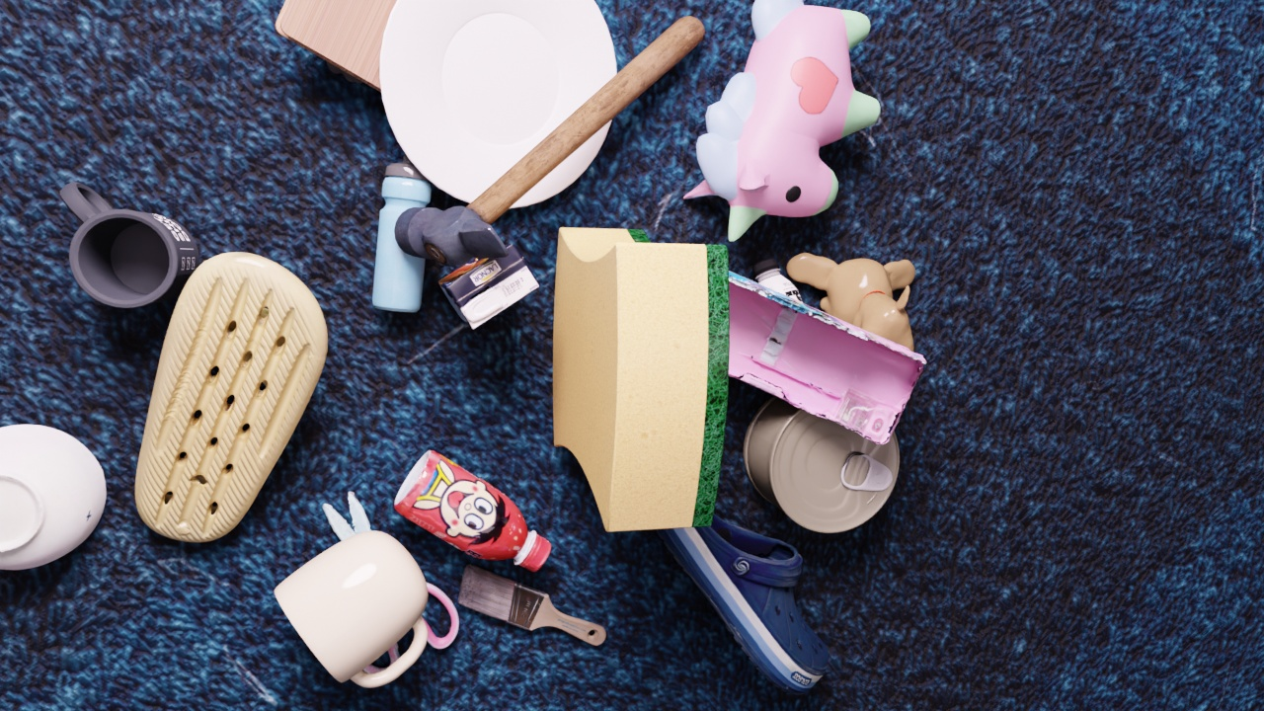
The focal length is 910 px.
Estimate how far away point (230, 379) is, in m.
0.683
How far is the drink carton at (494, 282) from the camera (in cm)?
73.0
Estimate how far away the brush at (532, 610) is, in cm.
83.5
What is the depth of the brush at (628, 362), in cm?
70.5
